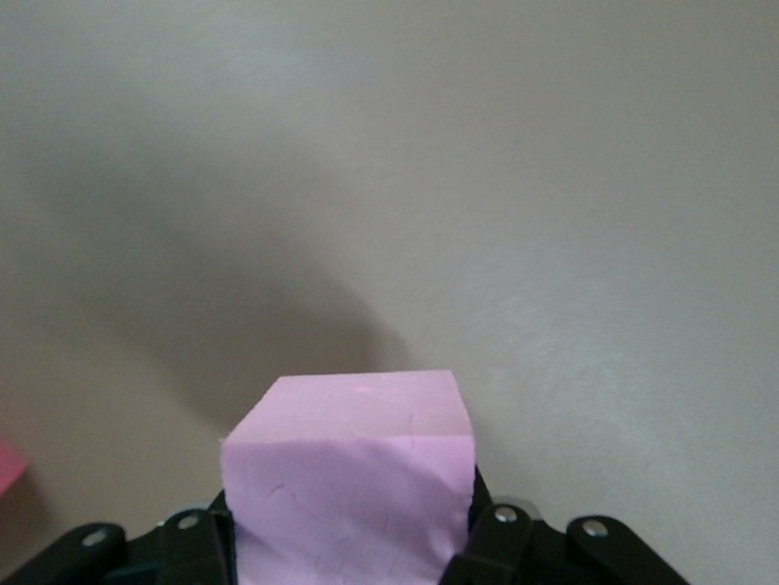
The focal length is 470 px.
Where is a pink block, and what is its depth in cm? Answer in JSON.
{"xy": [347, 469], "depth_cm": 10.9}
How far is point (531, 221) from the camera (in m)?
0.220
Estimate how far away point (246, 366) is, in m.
0.217
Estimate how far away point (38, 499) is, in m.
0.219
